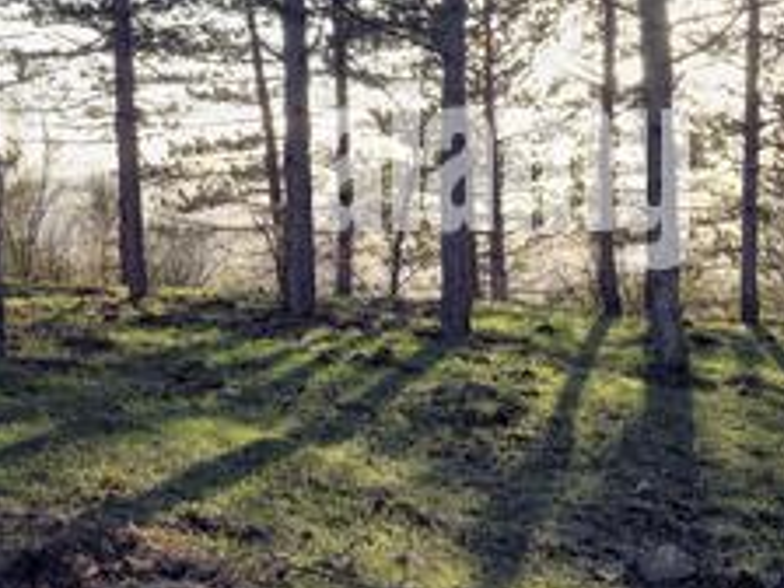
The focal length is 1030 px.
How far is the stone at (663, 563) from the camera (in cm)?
636.3
